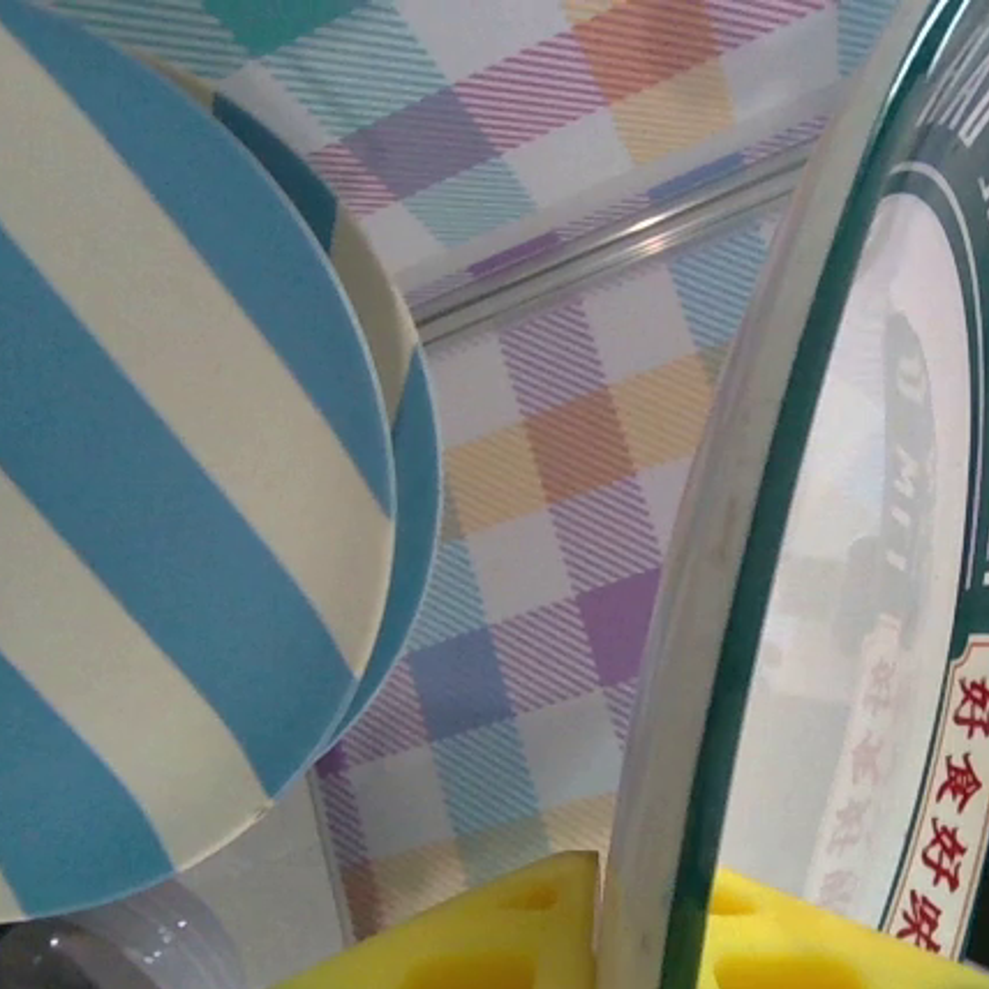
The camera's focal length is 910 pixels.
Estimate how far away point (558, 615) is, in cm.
83.3
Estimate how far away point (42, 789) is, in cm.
20.8
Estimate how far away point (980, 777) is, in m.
0.199
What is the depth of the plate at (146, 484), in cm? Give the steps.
Real span: about 17.7 cm
Edge pixels: (143, 68), (143, 886)
Span in the image = 886 - 68 = 818 px
Depth = focal length * real span / span in the image = 910 * 17.7 / 818 = 19.7 cm
